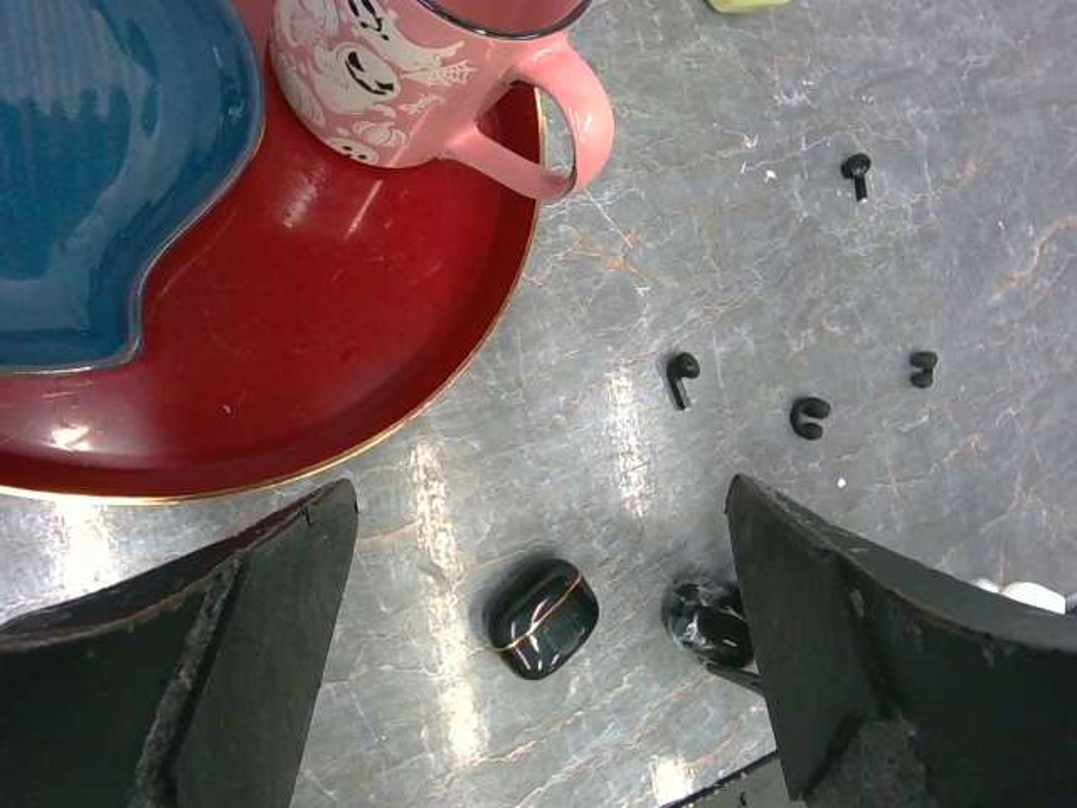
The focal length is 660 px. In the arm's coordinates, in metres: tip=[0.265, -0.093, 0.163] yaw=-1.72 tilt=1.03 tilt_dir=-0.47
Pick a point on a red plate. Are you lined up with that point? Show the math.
Red plate: at (330, 295)
Where the gripper would land if lowered straight down: (379, 471)
Offset right in the picture ≈ -0.023 m
Offset up in the picture ≈ 0.073 m
Picture right, in the arm's axes = (cos(yaw), sin(yaw)) = (cos(-1.72), sin(-1.72)) = (-0.149, -0.989)
Picture up, in the arm's axes = (-sin(yaw), cos(yaw)) = (0.989, -0.149)
Move = offset right × picture right + offset up × picture up = -0.023 × (-0.149, -0.989) + 0.073 × (0.989, -0.149) = (0.076, 0.012) m
Target = tip + move = (0.265, -0.093) + (0.076, 0.012) = (0.341, -0.081) m
Length of the move = √(0.076² + 0.012²) = 0.077 m
Lined up (within 0.02 m)? 0.077 ≥ 0.02, so no
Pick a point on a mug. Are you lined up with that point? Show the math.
Mug: at (394, 79)
Where the gripper would land if lowered straight down: (379, 471)
Offset right in the picture ≈ -0.018 m, after correcting for the viewing angle (in raw pixels, the point is right of the landing spot)
Offset up in the picture ≈ 0.128 m
Picture right, in the arm's axes = (cos(yaw), sin(yaw)) = (cos(-1.72), sin(-1.72)) = (-0.149, -0.989)
Picture up, in the arm's axes = (-sin(yaw), cos(yaw)) = (0.989, -0.149)
Move = offset right × picture right + offset up × picture up = -0.018 × (-0.149, -0.989) + 0.128 × (0.989, -0.149) = (0.129, -0.001) m
Target = tip + move = (0.265, -0.093) + (0.129, -0.001) = (0.394, -0.094) m
Length of the move = √(0.129² + (-0.001)²) = 0.129 m
Lined up (within 0.02 m)? 0.129 ≥ 0.02, so no
